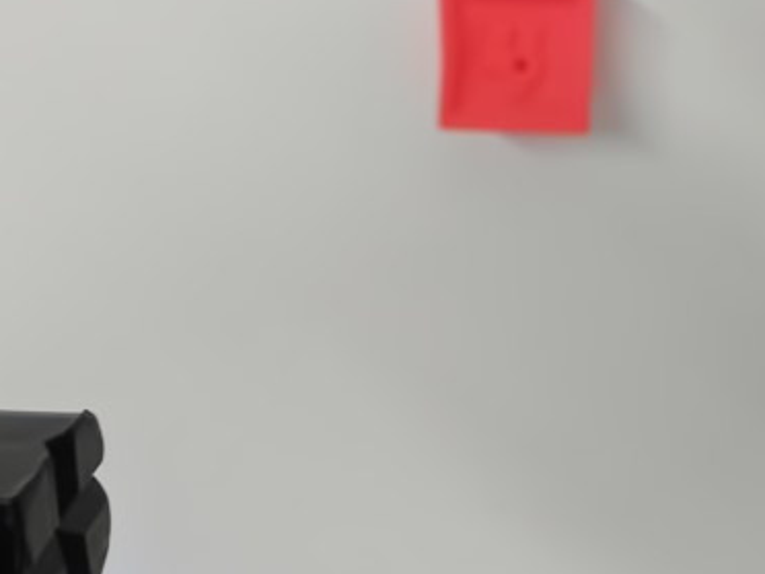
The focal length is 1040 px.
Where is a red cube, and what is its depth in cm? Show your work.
Position in the image: (515, 23)
Opposite edges: (442, 46), (592, 52)
Apparent size = sqrt((592 - 442)^2 + (52 - 46)^2) = 150 px
True size ≈ 5.2 cm
Depth = focal length * true size / apparent size = 1040 * 5.2 / 150 = 36.1 cm
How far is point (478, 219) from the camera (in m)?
0.423
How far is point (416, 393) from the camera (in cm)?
44.4
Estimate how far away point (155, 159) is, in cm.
41.4
